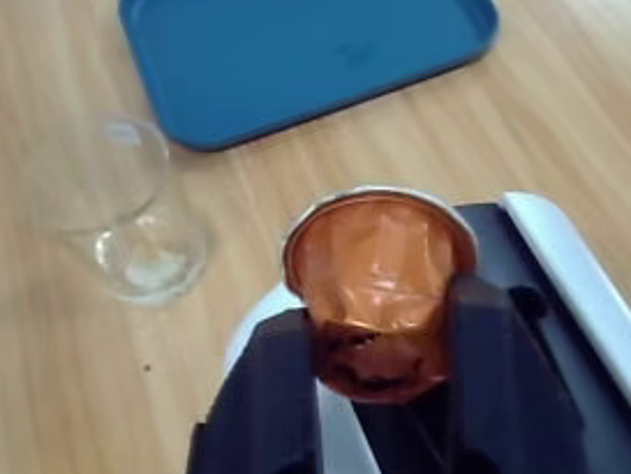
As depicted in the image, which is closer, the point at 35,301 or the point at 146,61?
the point at 35,301

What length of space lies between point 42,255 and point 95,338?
0.07m

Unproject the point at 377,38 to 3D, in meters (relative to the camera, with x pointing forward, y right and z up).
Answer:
(0.500, 0.044, 0.137)

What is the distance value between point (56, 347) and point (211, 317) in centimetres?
8.9

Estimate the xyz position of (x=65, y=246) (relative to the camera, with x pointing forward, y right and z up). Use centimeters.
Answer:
(42.9, -14.9, -0.7)

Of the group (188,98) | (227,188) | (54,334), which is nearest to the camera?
(54,334)

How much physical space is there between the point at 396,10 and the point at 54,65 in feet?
0.80

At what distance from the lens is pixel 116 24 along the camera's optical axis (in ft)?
1.76

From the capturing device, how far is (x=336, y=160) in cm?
44.8

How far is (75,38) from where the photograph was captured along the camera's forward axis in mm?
534

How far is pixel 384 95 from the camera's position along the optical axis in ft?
1.55

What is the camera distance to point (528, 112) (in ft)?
1.48

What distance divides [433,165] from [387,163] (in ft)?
0.10

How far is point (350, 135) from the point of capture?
1.502 ft

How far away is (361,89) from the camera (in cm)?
47.4

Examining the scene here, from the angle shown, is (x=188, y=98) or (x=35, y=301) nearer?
(x=35, y=301)

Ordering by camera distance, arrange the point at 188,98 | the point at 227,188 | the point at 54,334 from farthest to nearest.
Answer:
the point at 188,98 → the point at 227,188 → the point at 54,334

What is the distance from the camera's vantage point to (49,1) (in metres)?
0.56

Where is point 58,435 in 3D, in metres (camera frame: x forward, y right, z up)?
(0.367, -0.137, -0.106)

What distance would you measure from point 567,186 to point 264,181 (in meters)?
0.19

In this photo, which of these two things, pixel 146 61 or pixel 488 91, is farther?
pixel 146 61

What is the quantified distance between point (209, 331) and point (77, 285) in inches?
3.46

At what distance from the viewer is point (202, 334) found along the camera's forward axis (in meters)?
0.39
